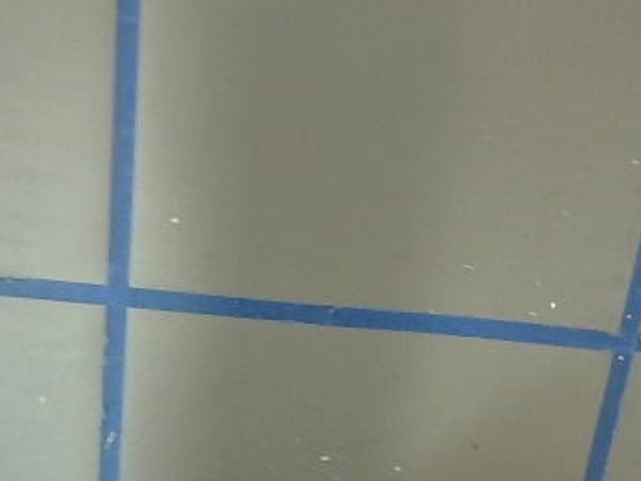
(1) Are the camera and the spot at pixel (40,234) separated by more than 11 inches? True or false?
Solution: true
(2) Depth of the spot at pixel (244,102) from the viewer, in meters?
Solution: roughly 0.378 meters
